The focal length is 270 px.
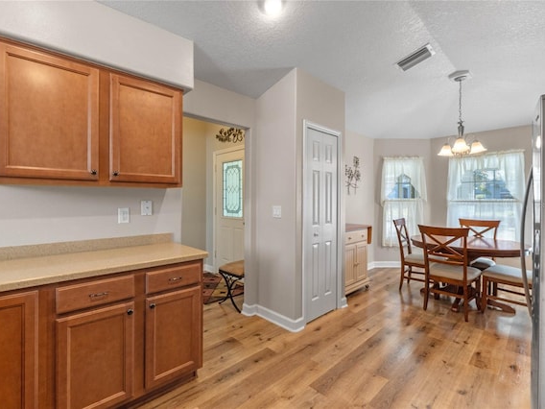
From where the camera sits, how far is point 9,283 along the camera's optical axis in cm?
122

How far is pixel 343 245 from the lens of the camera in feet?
11.0

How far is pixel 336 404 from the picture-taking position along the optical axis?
5.75 feet

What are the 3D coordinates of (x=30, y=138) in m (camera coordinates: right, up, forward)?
(-1.39, 0.38, 1.53)

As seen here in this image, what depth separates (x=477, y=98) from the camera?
375 cm

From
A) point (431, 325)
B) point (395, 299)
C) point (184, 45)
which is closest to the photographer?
point (184, 45)

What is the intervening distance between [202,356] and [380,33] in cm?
306

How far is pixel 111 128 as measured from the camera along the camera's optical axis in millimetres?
1783

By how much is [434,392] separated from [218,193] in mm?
3732

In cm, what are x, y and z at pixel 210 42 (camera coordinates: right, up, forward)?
(-51, 133, 223)

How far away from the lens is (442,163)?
199 inches

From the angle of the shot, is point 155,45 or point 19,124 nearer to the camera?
point 19,124

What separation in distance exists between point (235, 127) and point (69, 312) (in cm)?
226

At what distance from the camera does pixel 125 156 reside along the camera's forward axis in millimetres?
1849

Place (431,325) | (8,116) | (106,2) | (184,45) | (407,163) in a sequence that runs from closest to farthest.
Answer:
(8,116) → (106,2) → (184,45) → (431,325) → (407,163)

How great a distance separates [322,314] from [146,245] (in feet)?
6.64

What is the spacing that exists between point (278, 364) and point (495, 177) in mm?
4584

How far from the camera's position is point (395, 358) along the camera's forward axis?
227 centimetres

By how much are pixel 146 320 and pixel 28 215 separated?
3.37 feet

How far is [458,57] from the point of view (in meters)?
2.85

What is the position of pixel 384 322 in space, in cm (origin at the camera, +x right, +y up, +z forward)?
(118, -124, 292)

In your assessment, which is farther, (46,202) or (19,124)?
(46,202)

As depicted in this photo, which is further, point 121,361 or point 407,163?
point 407,163
